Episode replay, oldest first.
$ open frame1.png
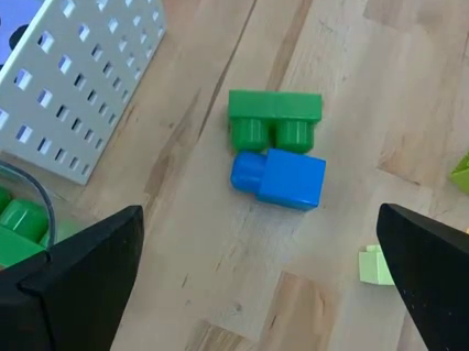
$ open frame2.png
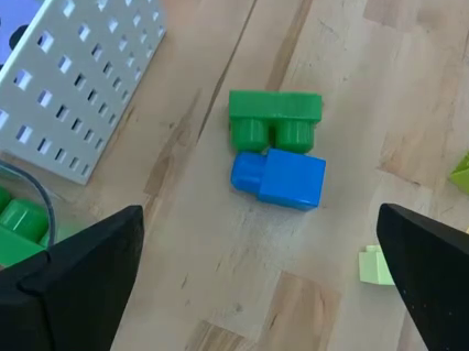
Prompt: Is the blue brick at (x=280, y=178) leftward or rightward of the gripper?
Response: Right

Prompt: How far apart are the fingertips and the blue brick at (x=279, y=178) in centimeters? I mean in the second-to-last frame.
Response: ~12.2cm

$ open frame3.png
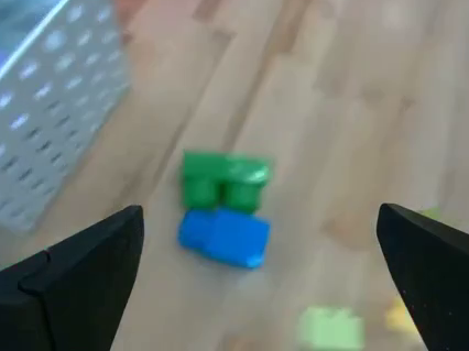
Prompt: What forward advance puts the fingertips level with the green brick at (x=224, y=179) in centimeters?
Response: ~13.5cm

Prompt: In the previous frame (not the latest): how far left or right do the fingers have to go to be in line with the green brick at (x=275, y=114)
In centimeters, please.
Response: Right by 1.9cm

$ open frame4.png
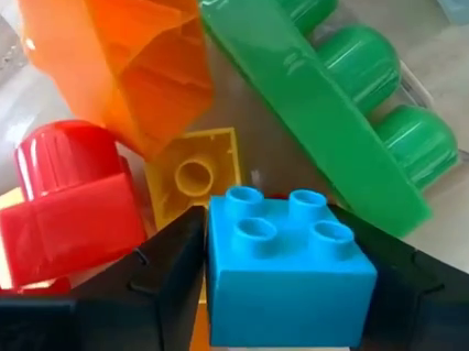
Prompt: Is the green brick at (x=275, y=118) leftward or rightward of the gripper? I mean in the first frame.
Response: Right

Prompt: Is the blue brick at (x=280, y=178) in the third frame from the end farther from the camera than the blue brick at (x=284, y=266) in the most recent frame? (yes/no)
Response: Yes

